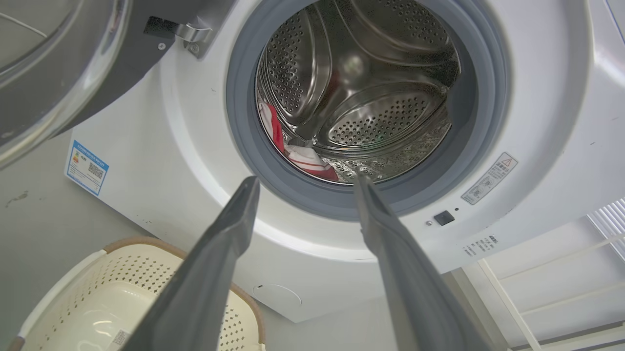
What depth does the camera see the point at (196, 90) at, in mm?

323 mm.

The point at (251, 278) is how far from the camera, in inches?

20.3 in.

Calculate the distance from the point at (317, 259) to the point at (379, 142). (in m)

0.440 m.

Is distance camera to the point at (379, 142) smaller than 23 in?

No.

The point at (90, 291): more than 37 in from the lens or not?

No.

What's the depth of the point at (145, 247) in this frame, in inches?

14.9 in.

